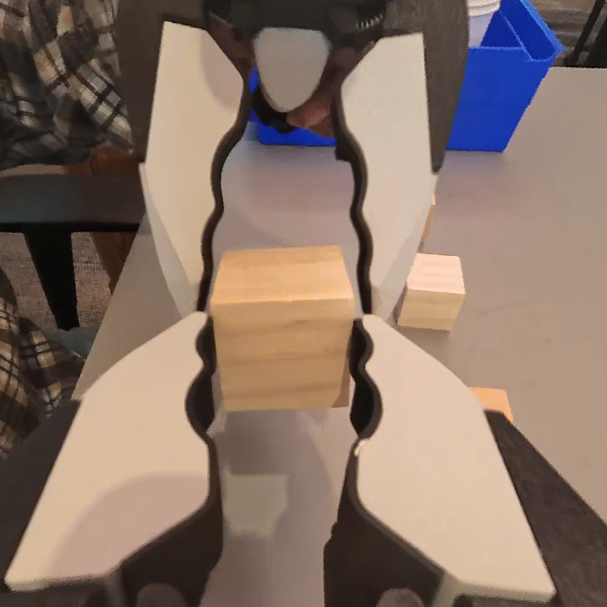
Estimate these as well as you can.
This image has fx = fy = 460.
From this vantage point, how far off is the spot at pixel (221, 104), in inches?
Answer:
5.9
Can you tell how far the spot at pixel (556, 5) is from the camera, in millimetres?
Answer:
3408
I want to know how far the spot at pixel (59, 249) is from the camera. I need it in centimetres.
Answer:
56.7
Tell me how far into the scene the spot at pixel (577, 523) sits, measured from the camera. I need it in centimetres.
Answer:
6.9
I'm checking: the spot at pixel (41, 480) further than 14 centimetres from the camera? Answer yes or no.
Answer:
No
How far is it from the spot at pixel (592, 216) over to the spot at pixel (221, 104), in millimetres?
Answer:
421
